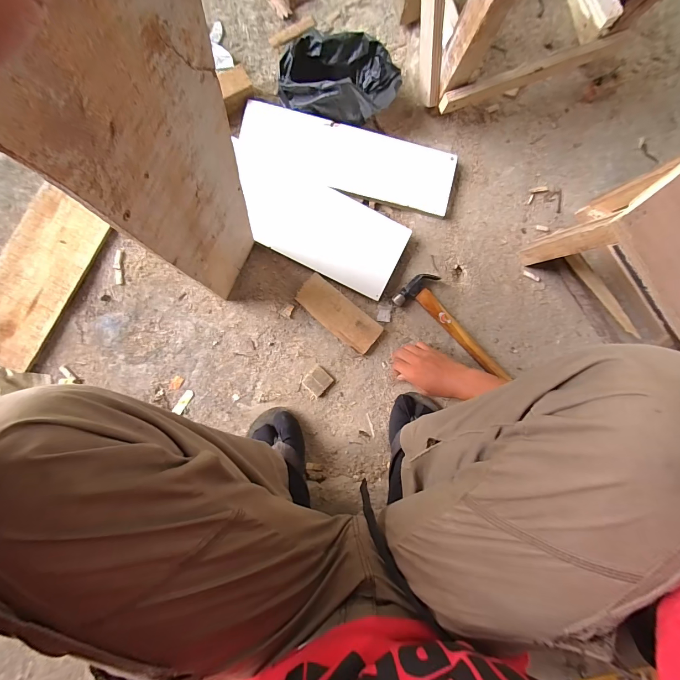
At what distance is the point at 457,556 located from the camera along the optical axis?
0.286m

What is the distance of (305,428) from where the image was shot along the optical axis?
0.616 m

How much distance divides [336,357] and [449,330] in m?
0.226

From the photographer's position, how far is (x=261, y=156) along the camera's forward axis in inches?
23.28

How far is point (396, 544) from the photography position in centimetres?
35.5

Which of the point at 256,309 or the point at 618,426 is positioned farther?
the point at 256,309

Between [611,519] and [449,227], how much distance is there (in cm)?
55.0

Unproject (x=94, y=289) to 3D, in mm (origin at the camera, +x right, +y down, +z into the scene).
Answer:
(-443, -90, 576)

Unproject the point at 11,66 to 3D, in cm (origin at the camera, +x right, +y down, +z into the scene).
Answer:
(-10.2, -8.5, 10.0)

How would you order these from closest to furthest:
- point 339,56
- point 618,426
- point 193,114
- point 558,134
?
point 618,426
point 193,114
point 339,56
point 558,134

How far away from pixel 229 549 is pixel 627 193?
0.798 m

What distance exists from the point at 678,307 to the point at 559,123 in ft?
1.455

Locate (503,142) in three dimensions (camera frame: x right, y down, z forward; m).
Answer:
(0.326, -0.393, 0.635)

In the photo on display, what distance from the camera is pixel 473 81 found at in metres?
0.563

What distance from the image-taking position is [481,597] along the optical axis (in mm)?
277

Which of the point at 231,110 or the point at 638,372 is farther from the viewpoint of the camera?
the point at 231,110

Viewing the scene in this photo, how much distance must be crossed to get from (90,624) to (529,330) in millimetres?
738

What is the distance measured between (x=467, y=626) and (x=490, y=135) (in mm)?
772

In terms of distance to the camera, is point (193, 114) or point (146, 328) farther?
point (146, 328)

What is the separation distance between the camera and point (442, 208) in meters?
0.618

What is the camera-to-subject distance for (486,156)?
63.6 cm

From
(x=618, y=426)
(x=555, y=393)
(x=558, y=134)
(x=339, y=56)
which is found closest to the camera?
(x=618, y=426)

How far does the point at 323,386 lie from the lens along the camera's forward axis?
1.980ft
